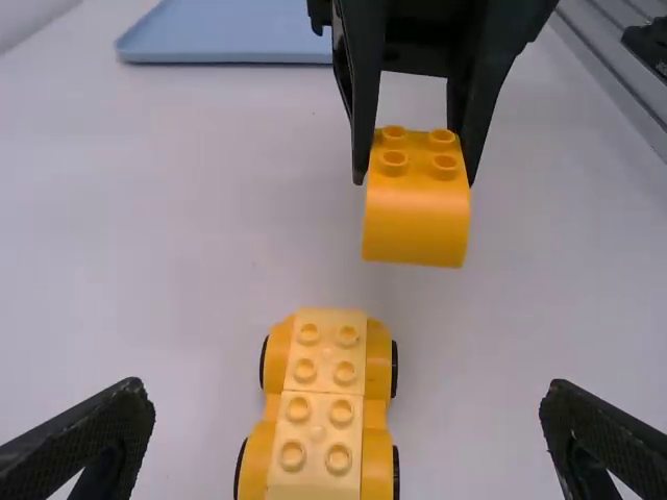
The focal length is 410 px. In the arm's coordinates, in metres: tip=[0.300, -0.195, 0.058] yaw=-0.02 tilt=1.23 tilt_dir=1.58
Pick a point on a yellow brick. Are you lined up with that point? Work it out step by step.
Yellow brick: pixel (316, 453)
Going straight down, the gripper lands at: (356, 475)
Offset right in the picture ≈ -0.014 m
Offset up in the picture ≈ 0.007 m
Picture right, in the arm's axes = (cos(yaw), sin(yaw)) = (cos(-0.02), sin(-0.02)) = (1.000, -0.020)
Picture up, in the arm's axes = (-sin(yaw), cos(yaw)) = (0.020, 1.000)
Move = offset right × picture right + offset up × picture up = -0.014 × (1.000, -0.020) + 0.007 × (0.020, 1.000) = (-0.014, 0.007) m
New position = tip + move = (0.300, -0.195) + (-0.014, 0.007) = (0.286, -0.188) m
Length of the move = √((-0.014)² + 0.007²) = 0.016 m
Lined up (within 0.02 m)? 0.016 < 0.02, so yes
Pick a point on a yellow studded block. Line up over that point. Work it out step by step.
Yellow studded block: pixel (418, 192)
Going straight down, the gripper lands at: (356, 475)
Offset right in the picture ≈ 0.023 m
Offset up in the picture ≈ 0.056 m
Picture right, in the arm's axes = (cos(yaw), sin(yaw)) = (cos(-0.02), sin(-0.02)) = (1.000, -0.020)
Picture up, in the arm's axes = (-sin(yaw), cos(yaw)) = (0.020, 1.000)
Move = offset right × picture right + offset up × picture up = 0.023 × (1.000, -0.020) + 0.056 × (0.020, 1.000) = (0.024, 0.056) m
New position = tip + move = (0.300, -0.195) + (0.024, 0.056) = (0.324, -0.139) m
Length of the move = √(0.024² + 0.056²) = 0.061 m
Already lined up (within 0.02 m)? 0.061 ≥ 0.02, so no
